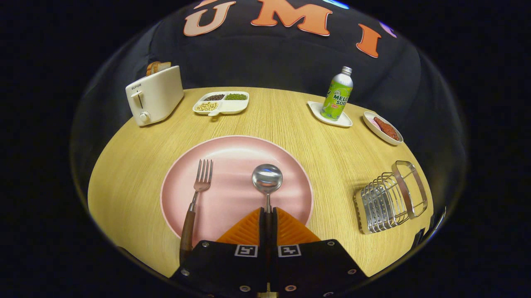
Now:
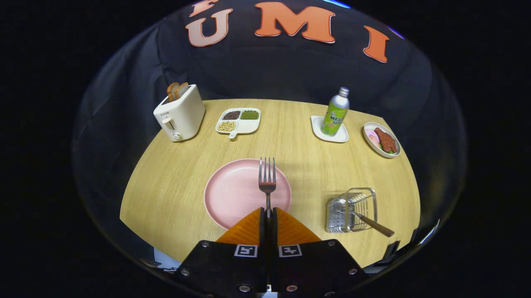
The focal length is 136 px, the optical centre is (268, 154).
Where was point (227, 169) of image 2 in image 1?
[203, 151]
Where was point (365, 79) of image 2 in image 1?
[358, 72]
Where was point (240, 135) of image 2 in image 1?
[224, 116]
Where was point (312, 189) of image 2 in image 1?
[329, 177]
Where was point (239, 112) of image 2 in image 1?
[224, 95]
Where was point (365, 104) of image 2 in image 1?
[356, 99]
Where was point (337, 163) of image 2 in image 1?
[349, 148]
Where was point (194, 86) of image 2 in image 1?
[176, 67]
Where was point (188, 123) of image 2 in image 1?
[161, 101]
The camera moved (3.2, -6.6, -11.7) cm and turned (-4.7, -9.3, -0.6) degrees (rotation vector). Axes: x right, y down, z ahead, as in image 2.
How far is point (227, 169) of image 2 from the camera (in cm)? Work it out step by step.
Match in image 1: (203, 151)
Lens distortion: too large to triangulate
Depth ≈ 33.3 cm
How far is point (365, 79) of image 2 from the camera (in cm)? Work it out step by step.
Match in image 1: (358, 72)
Lens distortion: too large to triangulate
Depth ≈ 42.6 cm
